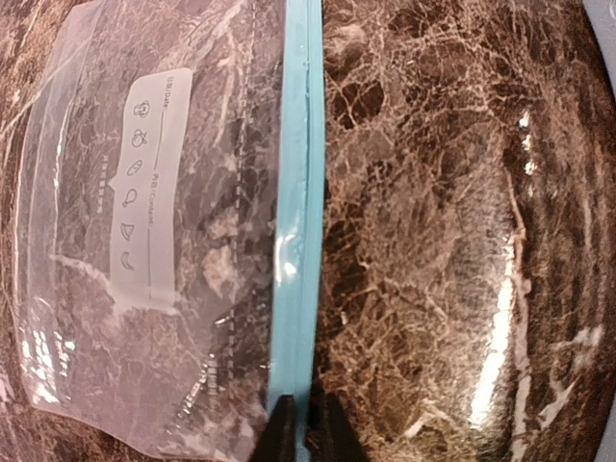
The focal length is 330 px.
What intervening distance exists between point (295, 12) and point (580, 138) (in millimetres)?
116

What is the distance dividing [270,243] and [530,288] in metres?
0.087

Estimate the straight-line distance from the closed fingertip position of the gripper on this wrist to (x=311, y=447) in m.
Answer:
0.018

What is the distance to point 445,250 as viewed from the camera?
9.4 centimetres

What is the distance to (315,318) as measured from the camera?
0.315 feet

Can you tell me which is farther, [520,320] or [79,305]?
[79,305]

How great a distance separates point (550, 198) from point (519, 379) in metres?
0.062

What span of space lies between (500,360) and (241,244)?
0.306ft

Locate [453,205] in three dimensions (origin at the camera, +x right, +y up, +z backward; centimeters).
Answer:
(4.7, 0.8, -9.4)

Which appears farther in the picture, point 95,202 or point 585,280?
point 95,202

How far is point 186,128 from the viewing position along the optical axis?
10.7cm

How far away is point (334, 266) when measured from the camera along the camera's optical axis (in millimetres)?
98

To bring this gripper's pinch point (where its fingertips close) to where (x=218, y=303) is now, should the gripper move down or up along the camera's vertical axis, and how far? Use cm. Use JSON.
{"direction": "up", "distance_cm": 3.1}

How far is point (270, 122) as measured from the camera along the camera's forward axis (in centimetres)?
10.3

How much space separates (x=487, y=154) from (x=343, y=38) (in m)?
0.063

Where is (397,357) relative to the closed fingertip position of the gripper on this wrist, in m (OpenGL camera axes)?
(0.028, 0.016, -0.001)

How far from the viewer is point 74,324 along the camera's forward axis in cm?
11.0

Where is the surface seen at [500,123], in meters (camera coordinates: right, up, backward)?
(0.068, 0.037, -0.093)

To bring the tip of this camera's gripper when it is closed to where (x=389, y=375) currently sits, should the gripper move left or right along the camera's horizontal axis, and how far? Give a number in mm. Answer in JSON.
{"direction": "right", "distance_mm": 25}

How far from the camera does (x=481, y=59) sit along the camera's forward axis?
0.312 feet

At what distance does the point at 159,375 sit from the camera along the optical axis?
0.339ft

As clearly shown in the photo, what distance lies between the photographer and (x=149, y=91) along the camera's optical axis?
0.361 feet

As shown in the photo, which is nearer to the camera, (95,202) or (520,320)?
(520,320)

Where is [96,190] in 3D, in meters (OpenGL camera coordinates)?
(-0.079, 0.016, -0.111)
